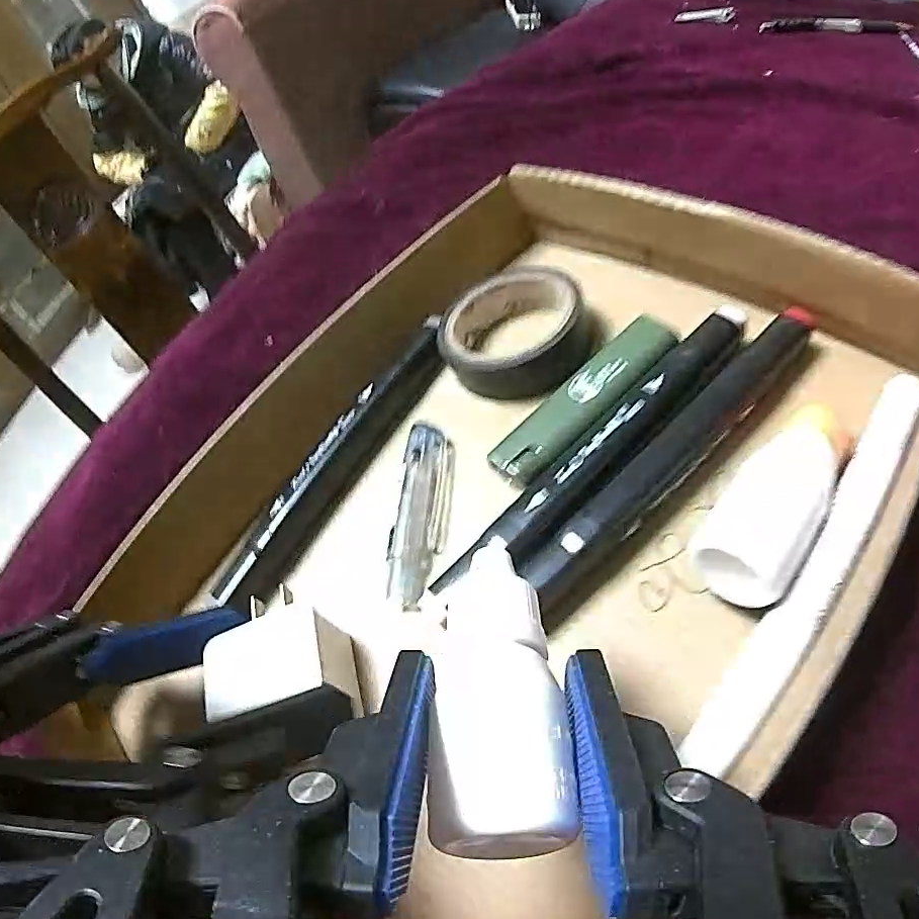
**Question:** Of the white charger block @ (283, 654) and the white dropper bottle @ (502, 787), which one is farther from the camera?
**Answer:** The white charger block

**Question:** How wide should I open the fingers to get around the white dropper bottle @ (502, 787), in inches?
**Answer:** Approx. 0.9 in

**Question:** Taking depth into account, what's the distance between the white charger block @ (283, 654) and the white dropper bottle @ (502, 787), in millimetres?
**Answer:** Approx. 98 mm

